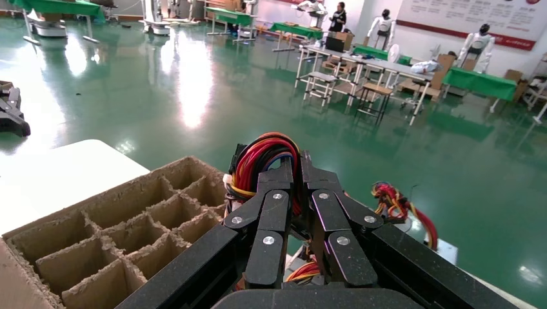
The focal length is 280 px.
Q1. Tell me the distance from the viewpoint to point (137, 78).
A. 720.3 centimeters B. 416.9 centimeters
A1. B

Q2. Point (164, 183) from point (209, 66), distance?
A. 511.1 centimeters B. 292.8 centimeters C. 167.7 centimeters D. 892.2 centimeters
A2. A

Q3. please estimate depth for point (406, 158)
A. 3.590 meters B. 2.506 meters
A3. A

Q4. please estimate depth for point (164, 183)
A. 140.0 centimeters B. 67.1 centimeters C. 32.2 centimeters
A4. B

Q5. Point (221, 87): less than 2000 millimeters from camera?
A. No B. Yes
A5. A

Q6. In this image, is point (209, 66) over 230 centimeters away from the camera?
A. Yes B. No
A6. A

